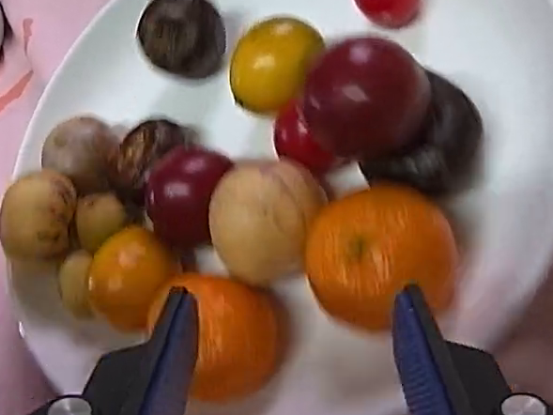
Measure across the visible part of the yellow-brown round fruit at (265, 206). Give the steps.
Real size ≈ 4.2 cm
Edge pixels: (240, 280), (282, 160)
Size in the image = sqrt((282 - 240)^2 + (280 - 160)^2) = 127 px
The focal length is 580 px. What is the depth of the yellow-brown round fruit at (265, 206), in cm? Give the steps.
Depth = focal length * real size / size in the image = 580 * 4.2 / 127 = 19.2 cm
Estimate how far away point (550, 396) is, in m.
0.156
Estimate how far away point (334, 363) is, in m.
0.185
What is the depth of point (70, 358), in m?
0.211
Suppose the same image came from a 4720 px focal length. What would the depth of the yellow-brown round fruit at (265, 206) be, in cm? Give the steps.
Depth = focal length * real size / size in the image = 4720 * 4.2 / 127 = 156.1 cm
